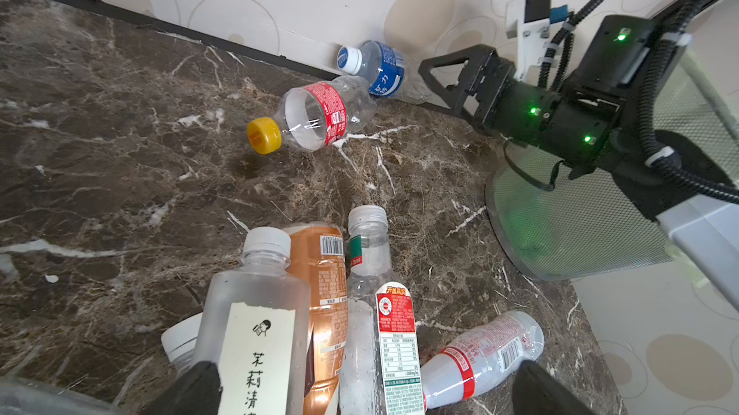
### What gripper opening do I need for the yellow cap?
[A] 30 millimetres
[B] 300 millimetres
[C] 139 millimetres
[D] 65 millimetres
A

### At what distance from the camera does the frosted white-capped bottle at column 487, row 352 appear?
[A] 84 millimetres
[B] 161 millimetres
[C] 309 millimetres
C

